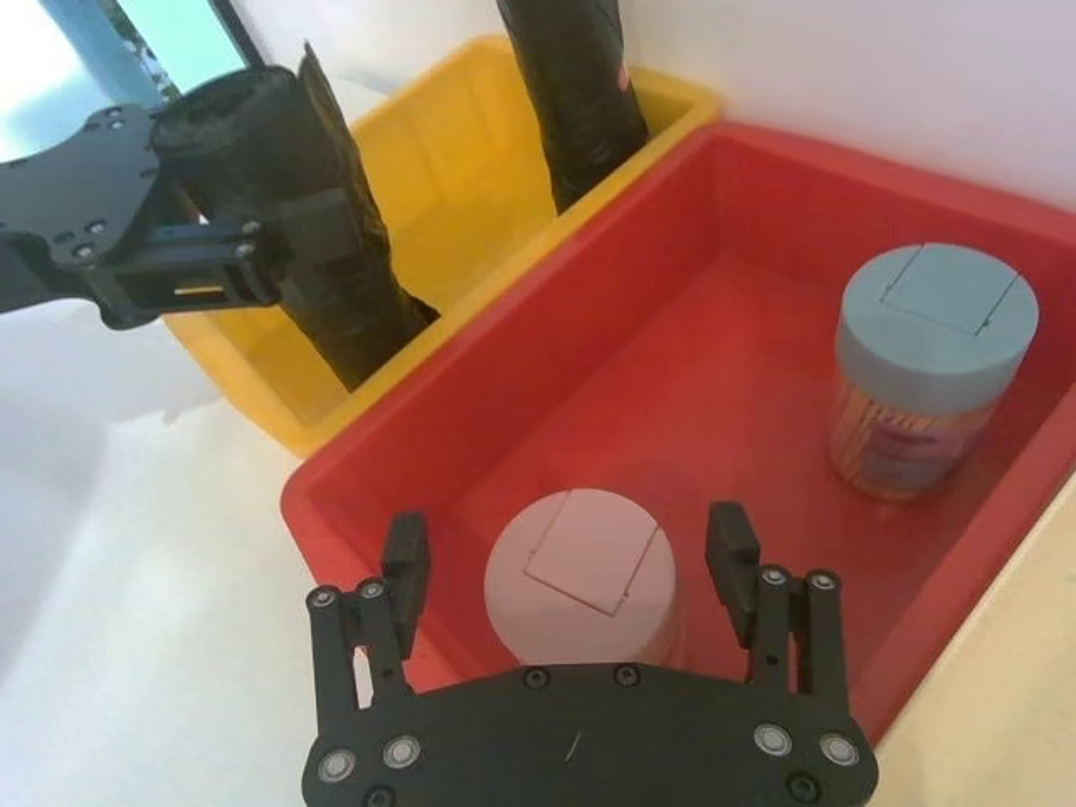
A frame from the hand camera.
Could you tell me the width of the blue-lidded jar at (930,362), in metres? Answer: Around 0.049 m across.
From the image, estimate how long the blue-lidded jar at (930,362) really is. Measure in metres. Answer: I'd say 0.087 m.
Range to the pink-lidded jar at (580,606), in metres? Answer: Close to 0.168 m.
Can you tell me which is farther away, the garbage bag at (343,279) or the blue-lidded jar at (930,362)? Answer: The garbage bag is the more distant one.
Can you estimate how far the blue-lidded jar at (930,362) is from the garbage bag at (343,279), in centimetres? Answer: That's roughly 18.5 cm.
